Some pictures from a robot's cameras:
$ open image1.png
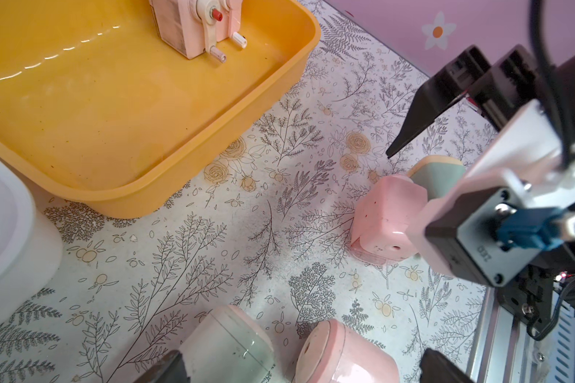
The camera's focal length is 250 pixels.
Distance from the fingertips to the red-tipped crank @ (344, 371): 0.08 m.
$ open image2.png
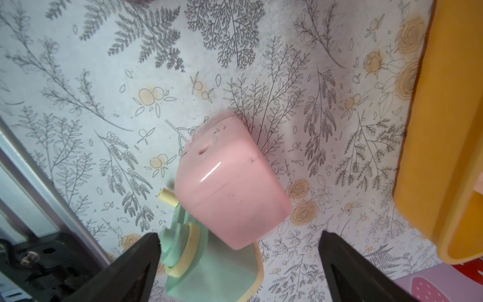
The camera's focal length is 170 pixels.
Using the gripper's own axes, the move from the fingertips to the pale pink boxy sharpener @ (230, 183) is 0.01 m left, 0.03 m up and 0.01 m forward.
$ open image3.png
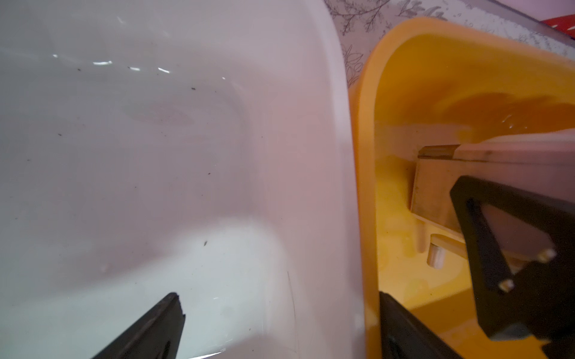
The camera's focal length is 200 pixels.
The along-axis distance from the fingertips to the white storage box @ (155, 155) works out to 0.05 m.
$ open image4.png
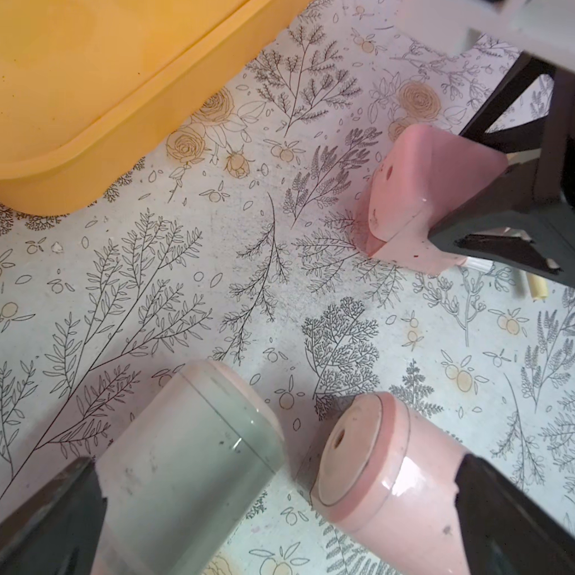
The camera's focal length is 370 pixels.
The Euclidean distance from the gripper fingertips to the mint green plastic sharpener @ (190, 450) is 0.05 m.
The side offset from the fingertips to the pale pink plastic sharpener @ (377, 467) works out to 0.03 m right.
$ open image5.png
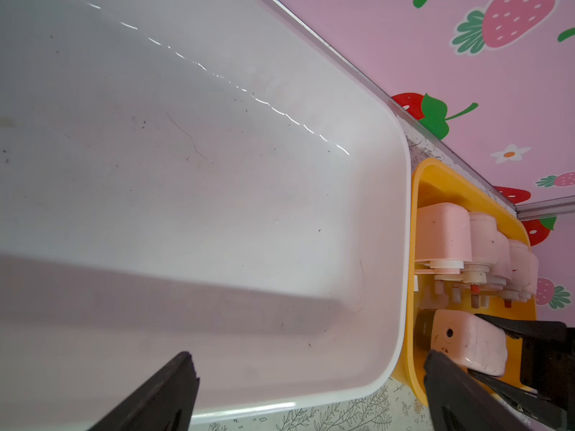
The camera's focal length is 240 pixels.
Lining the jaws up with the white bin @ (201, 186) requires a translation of 0.09 m left and 0.02 m up.
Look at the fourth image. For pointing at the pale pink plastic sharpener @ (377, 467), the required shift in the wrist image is down.
